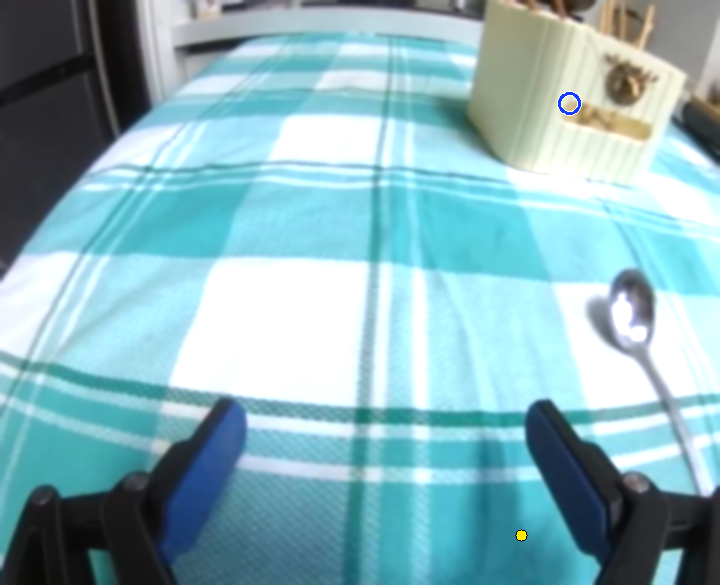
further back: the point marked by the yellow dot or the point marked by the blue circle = The point marked by the blue circle
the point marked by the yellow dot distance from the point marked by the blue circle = 26.6 cm
